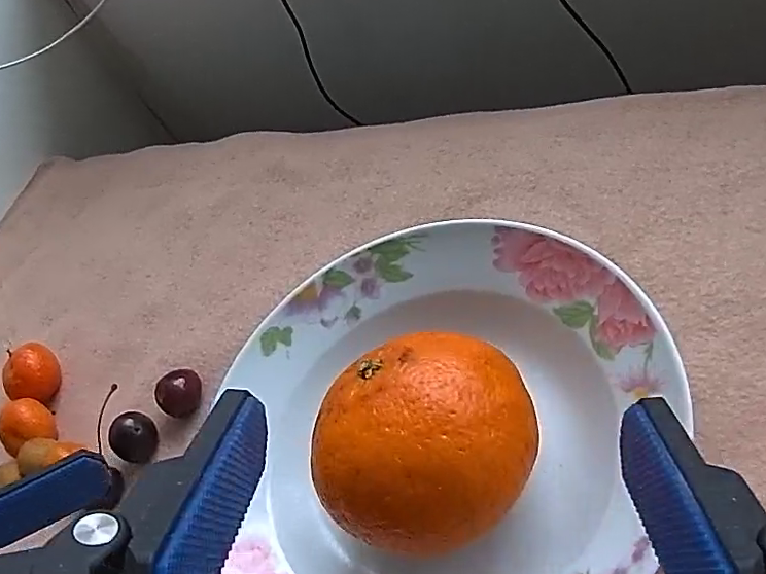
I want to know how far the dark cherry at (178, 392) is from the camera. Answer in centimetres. 28 centimetres
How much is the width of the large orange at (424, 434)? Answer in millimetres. 64 millimetres
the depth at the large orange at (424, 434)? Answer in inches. 7 inches
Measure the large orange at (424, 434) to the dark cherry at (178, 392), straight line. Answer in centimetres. 16 centimetres
